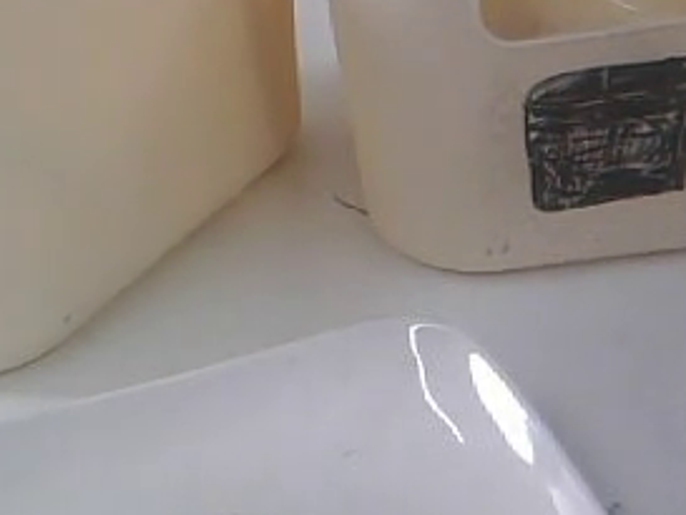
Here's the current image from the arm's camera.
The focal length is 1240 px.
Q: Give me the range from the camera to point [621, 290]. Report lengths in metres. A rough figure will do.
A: Point [621, 290] sits about 0.45m away.
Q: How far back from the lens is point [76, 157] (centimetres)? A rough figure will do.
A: I'd estimate 42cm.
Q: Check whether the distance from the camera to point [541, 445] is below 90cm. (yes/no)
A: yes
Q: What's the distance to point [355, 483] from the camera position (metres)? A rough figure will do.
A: Maybe 0.38m.
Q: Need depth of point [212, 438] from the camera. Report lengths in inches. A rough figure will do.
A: Roughly 16in.
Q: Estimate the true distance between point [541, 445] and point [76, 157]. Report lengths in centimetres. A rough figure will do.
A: Around 18cm, point to point.
